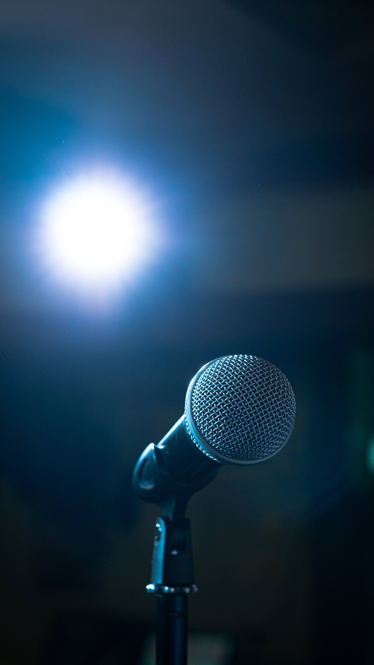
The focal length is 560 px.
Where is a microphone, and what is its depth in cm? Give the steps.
Position in the image: (217, 429)
Endpoints: (141, 498), (281, 372)
Size in pixels = sqrt((281 - 141)**2 + (498 - 372)**2) = 188 px
Physical size ~ 8.7 cm
Depth = focal length * physical size / size in pixels = 560 * 8.7 / 188 = 25.9 cm
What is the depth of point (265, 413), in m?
0.25
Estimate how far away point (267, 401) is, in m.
0.25
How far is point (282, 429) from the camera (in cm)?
25.8
